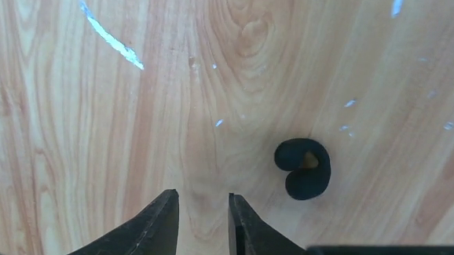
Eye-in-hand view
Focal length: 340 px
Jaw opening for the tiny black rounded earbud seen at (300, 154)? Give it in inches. 0.7 inches.
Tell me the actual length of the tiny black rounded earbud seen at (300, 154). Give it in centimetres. 2.6 centimetres.
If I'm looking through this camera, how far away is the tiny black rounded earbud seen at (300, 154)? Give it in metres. 0.141 metres.
